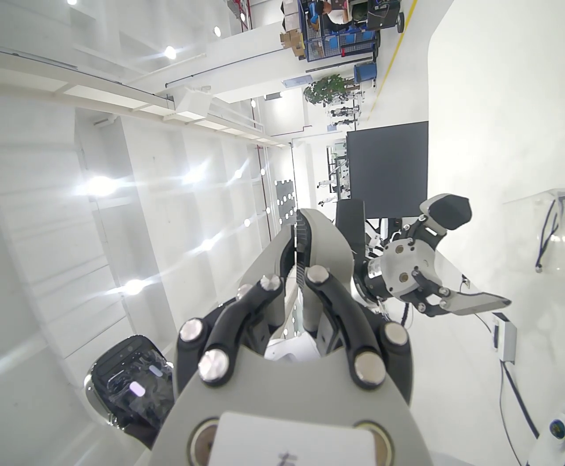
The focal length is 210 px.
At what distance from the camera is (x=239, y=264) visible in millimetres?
5795

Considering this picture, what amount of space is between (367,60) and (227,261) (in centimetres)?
565.9

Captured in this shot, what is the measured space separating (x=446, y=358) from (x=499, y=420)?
33.00 inches

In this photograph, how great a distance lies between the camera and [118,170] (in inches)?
142.88

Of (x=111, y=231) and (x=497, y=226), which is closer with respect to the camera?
(x=497, y=226)

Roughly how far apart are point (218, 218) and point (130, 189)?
6.758 ft

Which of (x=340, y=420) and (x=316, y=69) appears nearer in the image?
(x=340, y=420)

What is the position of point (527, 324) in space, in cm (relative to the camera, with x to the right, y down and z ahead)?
(33.3, 14.2, 28.8)

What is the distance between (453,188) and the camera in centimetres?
50.8

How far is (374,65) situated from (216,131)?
401.1 cm

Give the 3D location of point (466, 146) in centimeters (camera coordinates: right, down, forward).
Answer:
(35.9, -16.8, 43.9)

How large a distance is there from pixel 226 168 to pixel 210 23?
344.5cm

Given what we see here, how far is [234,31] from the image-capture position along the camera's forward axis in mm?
5275

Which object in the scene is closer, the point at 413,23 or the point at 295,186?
the point at 413,23

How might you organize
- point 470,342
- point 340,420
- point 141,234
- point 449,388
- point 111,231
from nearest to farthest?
point 340,420 < point 470,342 < point 449,388 < point 111,231 < point 141,234

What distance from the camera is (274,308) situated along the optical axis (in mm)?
89

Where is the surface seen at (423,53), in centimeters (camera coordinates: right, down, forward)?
(145.1, -197.5, 231.6)

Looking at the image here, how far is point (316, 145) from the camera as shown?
6.42 m

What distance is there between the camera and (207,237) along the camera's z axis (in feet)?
16.21

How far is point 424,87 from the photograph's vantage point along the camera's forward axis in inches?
94.70

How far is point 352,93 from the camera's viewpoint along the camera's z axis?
5305 mm

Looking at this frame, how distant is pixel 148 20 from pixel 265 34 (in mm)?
2277

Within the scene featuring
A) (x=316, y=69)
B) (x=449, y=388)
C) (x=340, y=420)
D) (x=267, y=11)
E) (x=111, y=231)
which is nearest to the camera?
(x=340, y=420)
